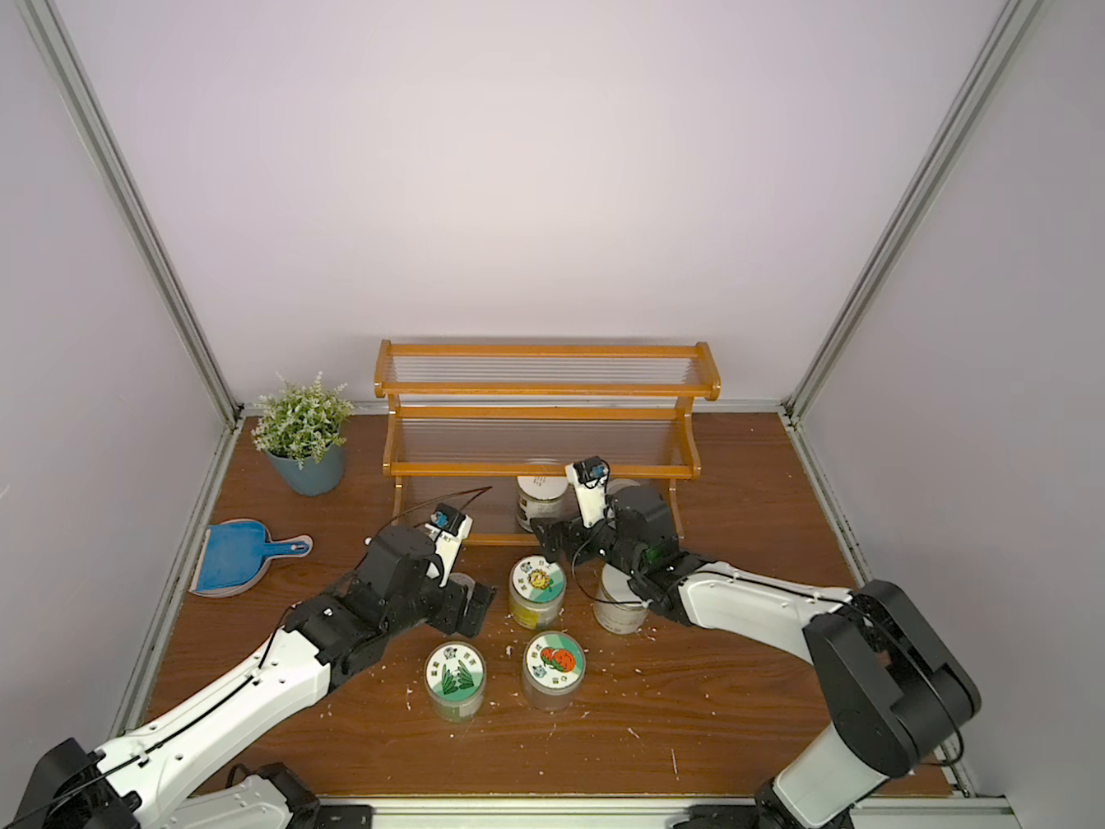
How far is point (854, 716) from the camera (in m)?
0.475
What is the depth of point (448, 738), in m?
0.830
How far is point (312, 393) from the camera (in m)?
1.009
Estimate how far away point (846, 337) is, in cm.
109.4
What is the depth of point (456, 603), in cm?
70.4
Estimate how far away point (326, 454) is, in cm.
100.5
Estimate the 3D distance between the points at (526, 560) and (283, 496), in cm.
48.4
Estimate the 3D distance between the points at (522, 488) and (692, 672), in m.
0.373
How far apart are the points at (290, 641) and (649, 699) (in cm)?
55.5
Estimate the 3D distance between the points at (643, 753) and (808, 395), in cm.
79.6
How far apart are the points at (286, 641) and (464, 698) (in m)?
0.323
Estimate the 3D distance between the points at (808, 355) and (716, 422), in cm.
20.9
